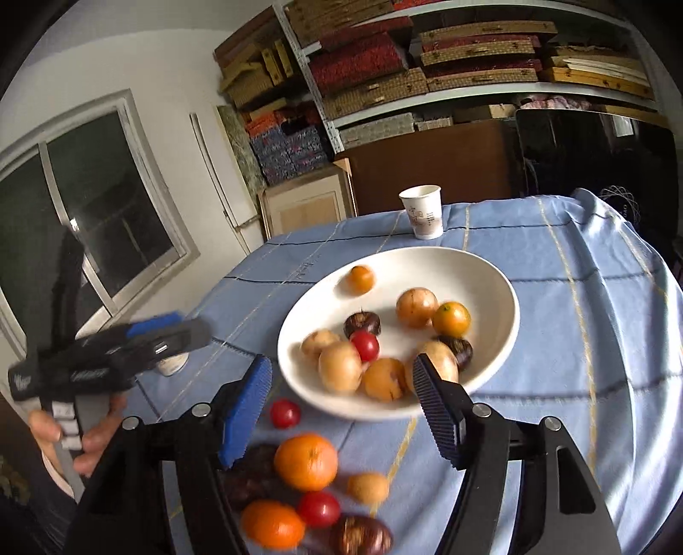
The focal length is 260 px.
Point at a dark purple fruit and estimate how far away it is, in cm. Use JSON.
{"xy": [361, 320], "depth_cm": 28.0}
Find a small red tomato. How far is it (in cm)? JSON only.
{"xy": [319, 509], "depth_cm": 13.0}
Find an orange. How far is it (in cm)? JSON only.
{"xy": [307, 461], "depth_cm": 15.5}
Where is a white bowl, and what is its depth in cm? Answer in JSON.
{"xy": [461, 276], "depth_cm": 30.5}
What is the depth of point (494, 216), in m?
0.43
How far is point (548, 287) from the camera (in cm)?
24.8
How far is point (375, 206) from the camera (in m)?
1.33
